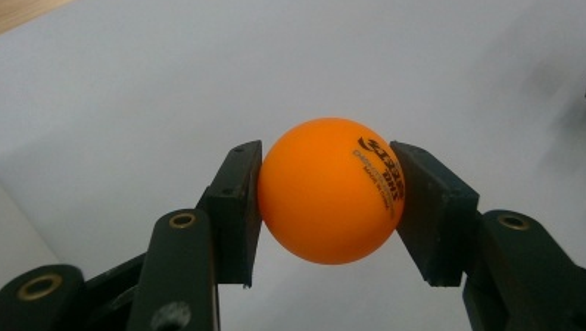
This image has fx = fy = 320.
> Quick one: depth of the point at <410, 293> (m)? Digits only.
0.209
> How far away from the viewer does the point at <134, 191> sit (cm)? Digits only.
21.8
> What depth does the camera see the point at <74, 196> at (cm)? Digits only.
21.3
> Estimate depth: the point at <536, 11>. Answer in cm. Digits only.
34.0
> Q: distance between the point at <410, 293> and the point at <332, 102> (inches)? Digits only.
6.0
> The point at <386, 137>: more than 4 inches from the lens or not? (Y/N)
Y.
